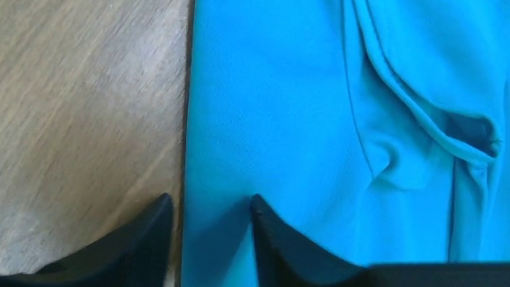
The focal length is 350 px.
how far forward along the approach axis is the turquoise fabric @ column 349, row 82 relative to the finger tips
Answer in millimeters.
57
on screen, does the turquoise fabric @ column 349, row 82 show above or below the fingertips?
above
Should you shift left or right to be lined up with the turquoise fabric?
right
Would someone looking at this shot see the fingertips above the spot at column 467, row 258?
yes
